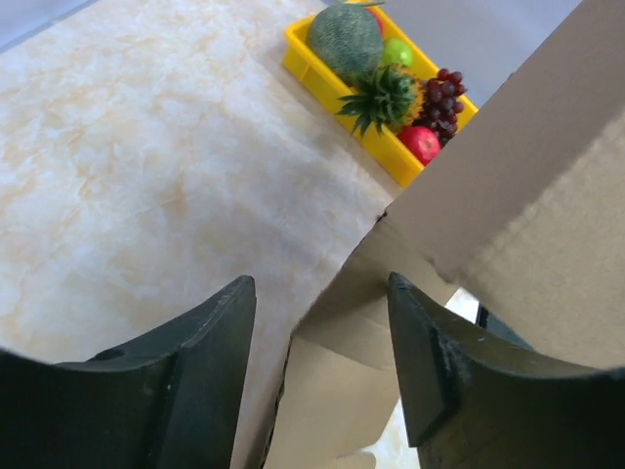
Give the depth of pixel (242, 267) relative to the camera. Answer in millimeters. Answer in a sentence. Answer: It's 452 millimetres away.
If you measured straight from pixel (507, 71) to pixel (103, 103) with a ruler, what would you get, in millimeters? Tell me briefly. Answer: Close to 740 millimetres.
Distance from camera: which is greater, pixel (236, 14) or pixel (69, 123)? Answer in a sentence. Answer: Pixel (236, 14) is further.
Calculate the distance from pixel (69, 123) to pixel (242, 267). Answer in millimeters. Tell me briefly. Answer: Roughly 255 millimetres in a straight line.
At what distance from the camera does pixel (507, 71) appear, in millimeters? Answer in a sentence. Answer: I'd estimate 771 millimetres.
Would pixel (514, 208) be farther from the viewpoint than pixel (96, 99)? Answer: nope
